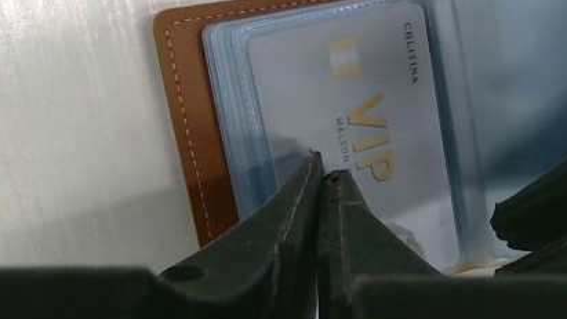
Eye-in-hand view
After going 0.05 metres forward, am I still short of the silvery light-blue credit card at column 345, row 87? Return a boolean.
false

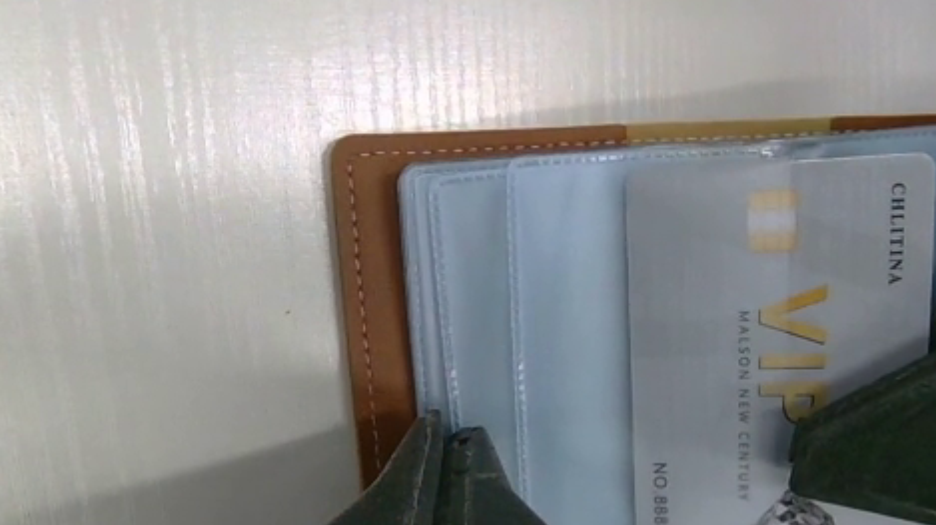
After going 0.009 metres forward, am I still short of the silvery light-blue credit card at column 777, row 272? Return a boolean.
true

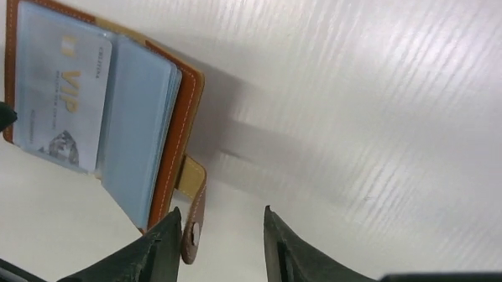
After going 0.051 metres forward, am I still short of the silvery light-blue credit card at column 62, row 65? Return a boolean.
true

